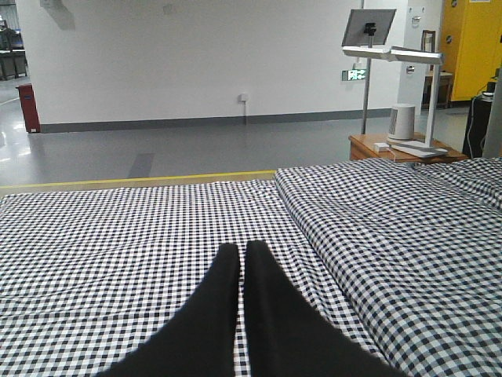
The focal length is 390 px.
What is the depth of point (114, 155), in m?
3.675
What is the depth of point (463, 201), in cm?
108.7
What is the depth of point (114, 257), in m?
1.026
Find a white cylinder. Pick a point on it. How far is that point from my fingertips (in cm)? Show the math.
Where the fingertips would meet: pixel (244, 269), depth ~ 12.0 cm
White cylinder: pixel (401, 129), depth ~ 197.4 cm
Ahead = object depth - fingertip depth = 197.4 - 12.0 = 185.4 cm
Right of the fingertips ~ 80.1 cm
Down from the fingertips ~ -24.7 cm
Total distance = sqrt(ahead**2 + right**2 + down**2) = sqrt(185.4**2 + 80.1**2 + (-24.7)**2) = 203.5 cm
